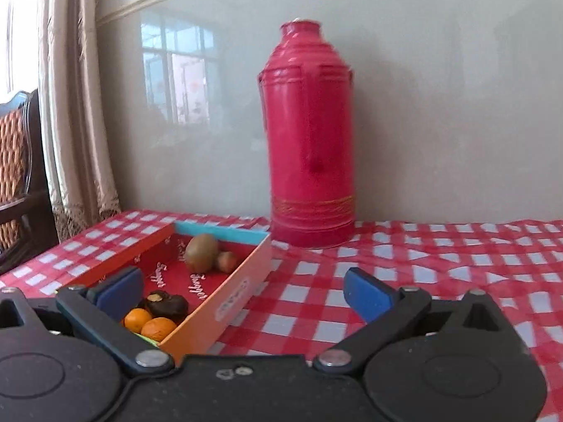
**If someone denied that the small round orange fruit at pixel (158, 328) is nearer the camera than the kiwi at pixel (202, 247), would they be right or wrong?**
wrong

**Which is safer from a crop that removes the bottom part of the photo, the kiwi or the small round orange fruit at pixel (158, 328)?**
the kiwi

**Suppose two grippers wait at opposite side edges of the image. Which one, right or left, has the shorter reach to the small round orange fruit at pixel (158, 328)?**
left

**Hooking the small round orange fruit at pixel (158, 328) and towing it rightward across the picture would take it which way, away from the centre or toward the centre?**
toward the centre

